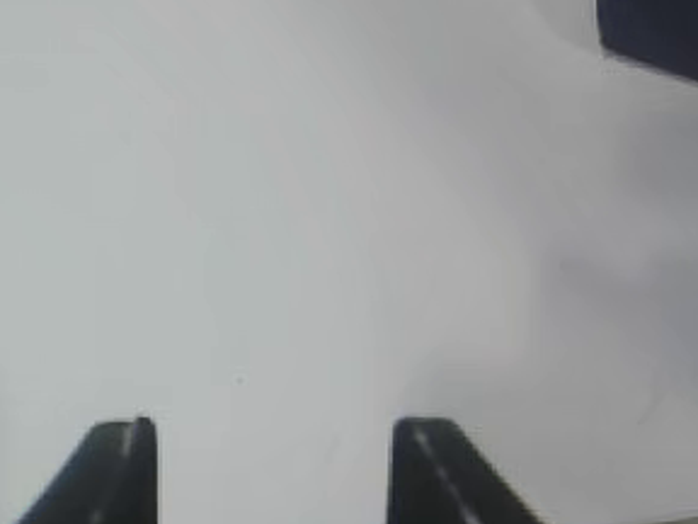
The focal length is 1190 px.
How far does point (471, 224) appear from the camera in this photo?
430 mm

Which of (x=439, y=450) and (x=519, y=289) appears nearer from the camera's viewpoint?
(x=439, y=450)

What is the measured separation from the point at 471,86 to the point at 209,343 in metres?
0.15

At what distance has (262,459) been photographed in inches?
14.84

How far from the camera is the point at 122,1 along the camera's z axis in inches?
19.56

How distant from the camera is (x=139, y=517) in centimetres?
10.4

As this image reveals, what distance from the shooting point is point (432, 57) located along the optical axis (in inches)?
18.89

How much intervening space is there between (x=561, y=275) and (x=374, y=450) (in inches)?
3.67

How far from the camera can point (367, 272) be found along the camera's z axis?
0.42m

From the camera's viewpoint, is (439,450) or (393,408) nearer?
(439,450)

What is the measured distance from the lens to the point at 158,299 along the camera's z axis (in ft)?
1.34

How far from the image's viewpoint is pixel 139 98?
46.5 cm

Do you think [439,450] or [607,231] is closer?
[439,450]

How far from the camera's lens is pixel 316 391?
1.281ft

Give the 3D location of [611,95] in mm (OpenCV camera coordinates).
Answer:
(101, -64, 467)

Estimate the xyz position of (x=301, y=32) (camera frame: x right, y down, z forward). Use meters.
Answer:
(-0.019, -0.094, 0.486)

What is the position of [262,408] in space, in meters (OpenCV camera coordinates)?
(-0.028, 0.047, 0.387)

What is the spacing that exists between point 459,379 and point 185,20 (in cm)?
19.8

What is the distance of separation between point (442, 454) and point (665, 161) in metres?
0.36

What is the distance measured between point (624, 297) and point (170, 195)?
0.16 meters
